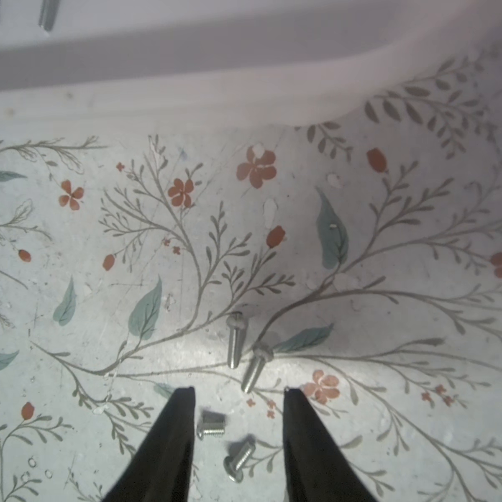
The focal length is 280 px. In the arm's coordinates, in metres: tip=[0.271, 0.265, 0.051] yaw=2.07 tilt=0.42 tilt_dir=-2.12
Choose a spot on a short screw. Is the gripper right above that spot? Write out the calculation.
Short screw: pixel (236, 321)
Going straight down, the gripper lands at: (256, 352)
Gap right in the image ≈ -0.009 m
Gap up in the image ≈ 0.014 m
Image right, in the arm's axes = (cos(yaw), sin(yaw)) = (cos(2.07), sin(2.07)) = (-0.479, 0.878)
Image up, in the arm's axes = (-sin(yaw), cos(yaw)) = (-0.878, -0.479)
Move = gap right × image right + gap up × image up = -0.009 × (-0.479, 0.878) + 0.014 × (-0.878, -0.479) = (-0.008, -0.015) m
Target = tip + move = (0.271, 0.265) + (-0.008, -0.015) = (0.263, 0.250) m
Length of the move = √((-0.008)² + (-0.015)²) = 0.017 m
Lined up (within 0.02 m)? 0.017 < 0.02, so yes
